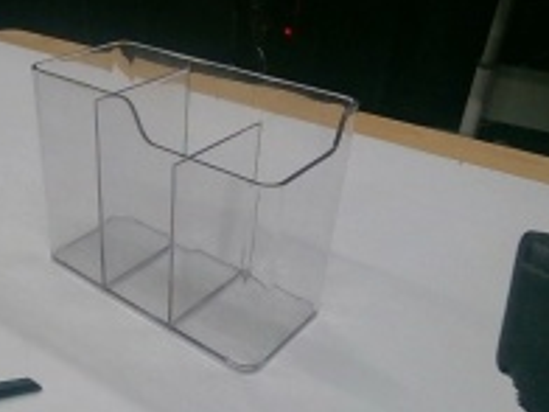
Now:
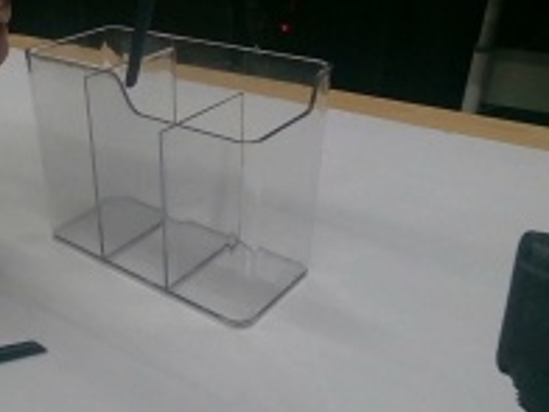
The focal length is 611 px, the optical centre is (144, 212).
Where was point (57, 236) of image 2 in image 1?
[56, 259]
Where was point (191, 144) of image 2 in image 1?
[206, 180]
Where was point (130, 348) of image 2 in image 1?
[129, 390]
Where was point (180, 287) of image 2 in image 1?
[184, 323]
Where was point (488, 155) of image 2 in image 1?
[502, 190]
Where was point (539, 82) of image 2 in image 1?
[539, 101]
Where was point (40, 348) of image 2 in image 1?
[35, 386]
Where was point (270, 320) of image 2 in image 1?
[277, 365]
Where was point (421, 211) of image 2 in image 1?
[434, 249]
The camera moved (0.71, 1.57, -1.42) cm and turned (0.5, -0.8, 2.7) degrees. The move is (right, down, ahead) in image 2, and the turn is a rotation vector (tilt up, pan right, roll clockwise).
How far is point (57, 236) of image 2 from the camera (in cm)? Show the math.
Same point in image 1: (56, 259)
Lens distortion: small
Corrected for the turn = (56, 259) rotated by (-0.5, 0.8, -2.7) degrees = (67, 268)
Shift in y = 268 - 236 = 32 px
Pixels from centre = 268 - 212 = 56 px
Depth = (focal length × move down - pixels from centre × move ahead) / shift = (611 × 1.57 - 56 × (-1.42)) / 32 = (959.27 - (-79.52)) / 32 = 1038.79 / 32 = 32.5 cm
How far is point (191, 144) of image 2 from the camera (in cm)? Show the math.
Same point in image 1: (206, 180)
Lens distortion: small
Corrected for the turn = (206, 180) rotated by (-0.5, 0.8, -2.7) degrees = (213, 182)
Shift in y = 182 - 144 = 38 px
Pixels from centre = 182 - 212 = -30 px
Depth = (focal length × move down - pixels from centre × move ahead) / shift = (611 × 1.57 - (-30) × (-1.42)) / 38 = (959.27 - 42.6) / 38 = 916.67 / 38 = 24.1 cm
